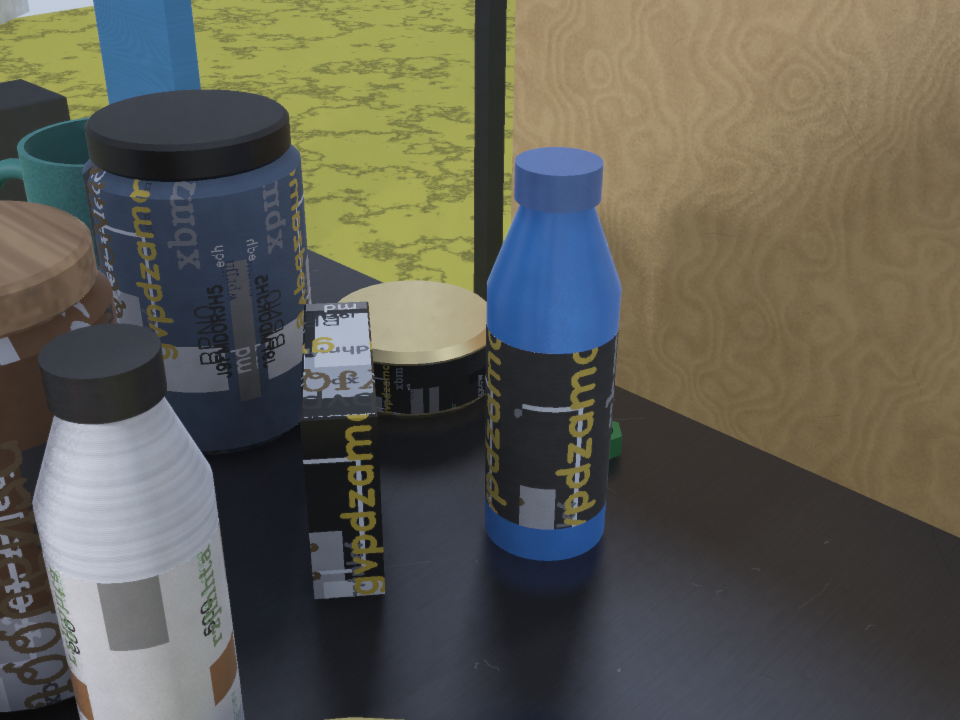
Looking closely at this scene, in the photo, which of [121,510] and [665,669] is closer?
[121,510]

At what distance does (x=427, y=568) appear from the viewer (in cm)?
42.8

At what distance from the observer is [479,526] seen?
451 mm

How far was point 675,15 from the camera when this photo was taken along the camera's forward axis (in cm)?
71.0

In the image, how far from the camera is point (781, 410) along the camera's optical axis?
29.85 inches

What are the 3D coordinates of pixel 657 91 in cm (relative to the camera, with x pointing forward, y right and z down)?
(74.0, 11.6, -17.6)

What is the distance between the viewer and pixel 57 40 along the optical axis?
4.435 metres

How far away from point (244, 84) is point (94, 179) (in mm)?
3609

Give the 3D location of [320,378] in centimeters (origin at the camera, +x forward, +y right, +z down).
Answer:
(39.9, -5.6, 0.7)

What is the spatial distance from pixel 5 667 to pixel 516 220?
8.55 inches

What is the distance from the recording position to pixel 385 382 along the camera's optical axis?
511 mm

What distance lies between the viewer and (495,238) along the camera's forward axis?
80.32 inches

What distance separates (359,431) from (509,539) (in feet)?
0.287

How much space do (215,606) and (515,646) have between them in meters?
0.118

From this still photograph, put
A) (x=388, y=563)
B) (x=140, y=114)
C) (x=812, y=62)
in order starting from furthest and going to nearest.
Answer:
(x=812, y=62) → (x=140, y=114) → (x=388, y=563)

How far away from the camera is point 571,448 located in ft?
1.343

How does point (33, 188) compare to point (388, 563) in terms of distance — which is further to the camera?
point (33, 188)
